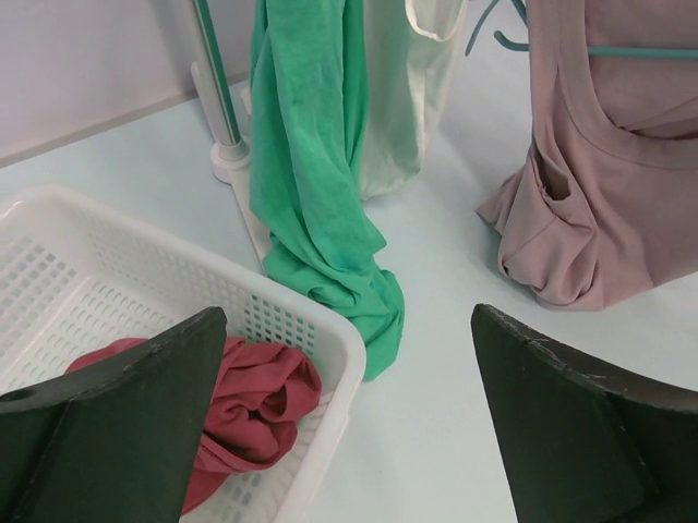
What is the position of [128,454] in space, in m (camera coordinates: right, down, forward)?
(-0.045, 0.038, 0.085)

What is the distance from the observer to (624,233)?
0.431 metres

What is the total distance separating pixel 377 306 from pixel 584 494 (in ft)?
1.098

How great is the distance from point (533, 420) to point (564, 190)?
356 mm

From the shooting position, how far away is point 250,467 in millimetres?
306

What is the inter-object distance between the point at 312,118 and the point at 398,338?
234 millimetres

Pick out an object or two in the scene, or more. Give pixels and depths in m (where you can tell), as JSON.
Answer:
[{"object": "basket", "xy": [164, 251], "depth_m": 0.358}, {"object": "white garment", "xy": [409, 97], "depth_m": 0.394}, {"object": "red cloth", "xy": [251, 403], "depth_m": 0.315}, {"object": "hanger", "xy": [645, 51]}]

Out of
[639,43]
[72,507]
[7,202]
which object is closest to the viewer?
[72,507]

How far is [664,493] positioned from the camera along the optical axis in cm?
6.2

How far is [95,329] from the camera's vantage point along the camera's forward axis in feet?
1.369

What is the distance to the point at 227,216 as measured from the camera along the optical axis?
0.497 m

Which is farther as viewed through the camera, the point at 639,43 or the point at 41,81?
the point at 41,81

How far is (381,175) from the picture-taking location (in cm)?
47.9

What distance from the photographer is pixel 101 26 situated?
0.490 metres

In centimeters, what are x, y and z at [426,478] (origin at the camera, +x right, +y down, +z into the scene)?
(6.4, 18.6, 36.7)

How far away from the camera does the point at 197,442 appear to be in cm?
12.4

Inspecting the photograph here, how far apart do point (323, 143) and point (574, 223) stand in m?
0.265

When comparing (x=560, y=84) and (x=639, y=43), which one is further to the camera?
(x=560, y=84)
